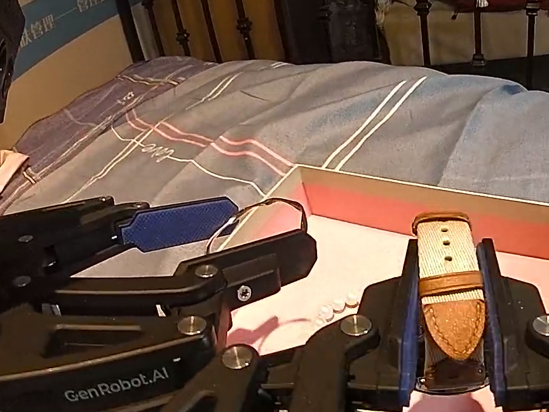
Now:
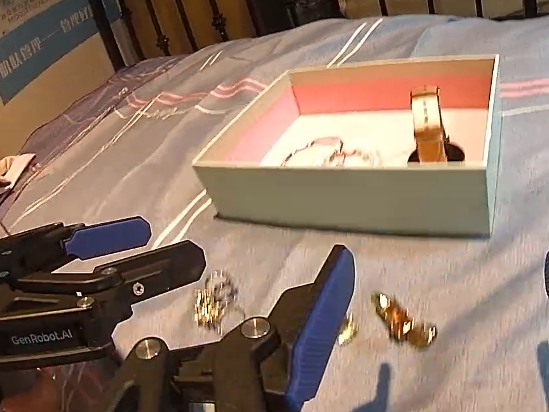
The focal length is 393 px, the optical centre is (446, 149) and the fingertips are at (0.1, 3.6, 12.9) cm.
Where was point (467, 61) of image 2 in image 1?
[539, 208]
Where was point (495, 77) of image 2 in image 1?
out of view
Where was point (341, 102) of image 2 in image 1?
[364, 215]
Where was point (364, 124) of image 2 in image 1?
[388, 251]
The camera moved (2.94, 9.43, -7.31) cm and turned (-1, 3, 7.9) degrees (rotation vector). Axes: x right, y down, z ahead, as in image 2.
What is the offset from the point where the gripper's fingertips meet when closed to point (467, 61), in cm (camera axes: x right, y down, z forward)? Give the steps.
Same point in image 1: (539, 208)
Lens distortion: small
Without the rotation = (539, 208) rotated by (1, -3, -7.9) degrees = (524, 189)
Parallax in y = 189 − 61 = 128 px
Pixels from centre = 189 − 149 = 40 px
Depth = (focal length × move down − pixels from centre × move ahead) / parallax = (393 × 9.43 − 40 × (-7.31)) / 128 = (3705.99 − (-292.4)) / 128 = 3998.39 / 128 = 31.2 cm
Right of the camera = (x − centre x) × depth / focal length = (467 − 446) × 31.2 / 393 = 1.7 cm
Down from the camera = (y − centre y) × depth / focal length = (61 − 149) × 31.2 / 393 = -7.0 cm
From the fingertips = (right, down, depth) − fingertips = (1.7, -7.0, 31.2) − (0.1, 3.6, 12.9) = (1.6, -10.6, 18.3) cm
Between the fingers? no
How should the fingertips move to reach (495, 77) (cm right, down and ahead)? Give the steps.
Same point in image 1: out of view, so can't triangulate
Depth by eye ≈ 27.3 cm
Right of the camera = (x − centre x) × depth / focal length = (495 − 446) × 27.3 / 393 = 3.4 cm
Down from the camera = (y − centre y) × depth / focal length = (77 − 149) × 27.3 / 393 = -5.0 cm
From the fingertips = (right, down, depth) − fingertips = (3.4, -5.0, 27.3) − (0.1, 3.6, 12.9) = (3.3, -8.6, 14.4) cm
Between the fingers? no
